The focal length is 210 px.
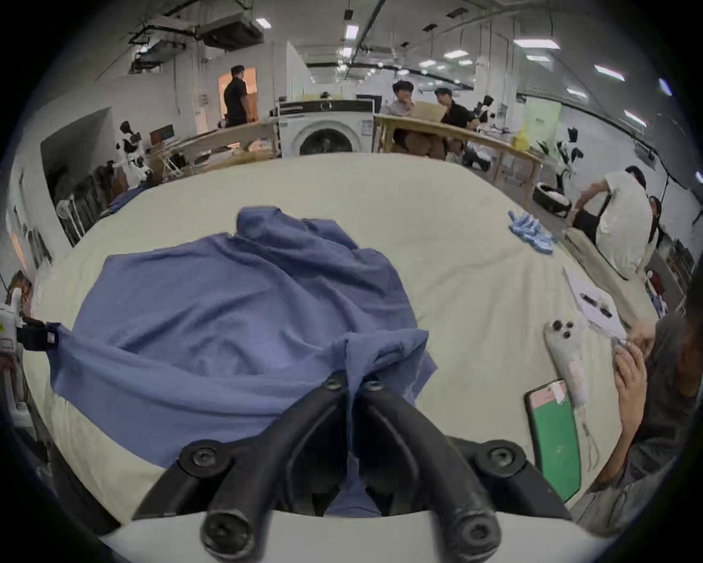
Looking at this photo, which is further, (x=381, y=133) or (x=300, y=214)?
(x=381, y=133)

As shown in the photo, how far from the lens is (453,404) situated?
154 mm

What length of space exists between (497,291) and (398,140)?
6.236 feet

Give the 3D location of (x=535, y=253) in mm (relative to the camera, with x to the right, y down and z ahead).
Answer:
(401, -61, 337)

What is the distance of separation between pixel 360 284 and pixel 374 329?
0.188ft

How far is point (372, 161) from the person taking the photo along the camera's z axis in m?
0.711

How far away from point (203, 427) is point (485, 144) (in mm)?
1856

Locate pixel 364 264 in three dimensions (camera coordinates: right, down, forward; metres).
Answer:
(0.015, -0.020, 0.241)

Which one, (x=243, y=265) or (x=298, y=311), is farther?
(x=243, y=265)

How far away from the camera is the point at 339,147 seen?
1.182 m

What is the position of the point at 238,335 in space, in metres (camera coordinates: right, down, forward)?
(-0.114, 0.054, 0.186)

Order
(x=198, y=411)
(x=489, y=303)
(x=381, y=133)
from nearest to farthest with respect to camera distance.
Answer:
(x=198, y=411) → (x=489, y=303) → (x=381, y=133)

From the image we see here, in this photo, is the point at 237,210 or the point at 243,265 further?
the point at 237,210

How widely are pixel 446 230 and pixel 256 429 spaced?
1.323ft

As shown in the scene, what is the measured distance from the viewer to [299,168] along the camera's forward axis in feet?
2.061

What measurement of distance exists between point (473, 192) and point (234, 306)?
0.699m

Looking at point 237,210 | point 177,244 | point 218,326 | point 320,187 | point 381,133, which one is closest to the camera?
point 218,326

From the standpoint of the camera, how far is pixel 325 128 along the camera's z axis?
3.442 ft

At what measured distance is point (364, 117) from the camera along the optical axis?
101.2 cm

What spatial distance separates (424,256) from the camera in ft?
0.982

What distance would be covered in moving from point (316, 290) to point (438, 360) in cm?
14.9

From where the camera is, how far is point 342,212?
0.387 meters

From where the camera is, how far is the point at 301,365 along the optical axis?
144 mm
